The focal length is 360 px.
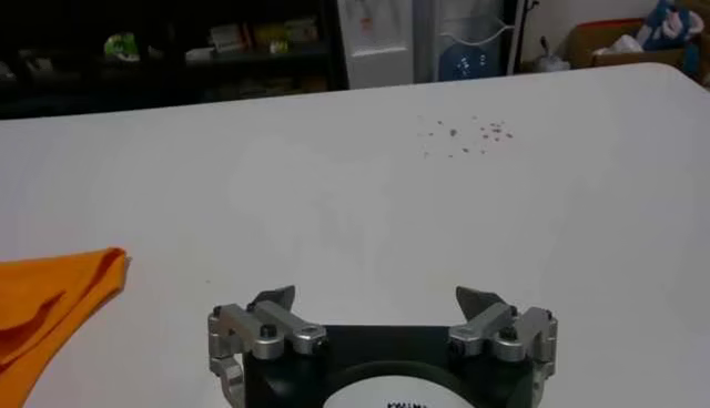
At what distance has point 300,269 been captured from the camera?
0.34 meters

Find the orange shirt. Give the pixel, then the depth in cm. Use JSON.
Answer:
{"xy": [56, 305], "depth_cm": 34.5}

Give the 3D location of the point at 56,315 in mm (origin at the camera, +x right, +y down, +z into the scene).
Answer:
(-282, 102, 335)

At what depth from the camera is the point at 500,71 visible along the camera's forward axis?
5.325ft

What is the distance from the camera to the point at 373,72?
1.62 metres

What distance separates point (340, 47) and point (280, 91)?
19.23 inches

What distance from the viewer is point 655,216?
0.34 meters

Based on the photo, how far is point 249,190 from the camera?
17.43 inches

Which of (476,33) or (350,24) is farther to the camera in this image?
(476,33)

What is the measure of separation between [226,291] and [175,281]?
5.9cm

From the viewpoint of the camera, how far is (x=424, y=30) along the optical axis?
1.67 meters

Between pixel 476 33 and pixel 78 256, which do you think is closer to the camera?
pixel 78 256

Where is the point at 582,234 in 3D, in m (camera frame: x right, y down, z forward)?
(0.208, 0.027, 0.336)

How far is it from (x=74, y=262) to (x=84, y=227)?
61mm

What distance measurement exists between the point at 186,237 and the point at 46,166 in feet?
1.10

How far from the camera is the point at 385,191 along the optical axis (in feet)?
1.35

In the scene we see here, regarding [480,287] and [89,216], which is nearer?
[480,287]

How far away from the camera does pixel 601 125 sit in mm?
451
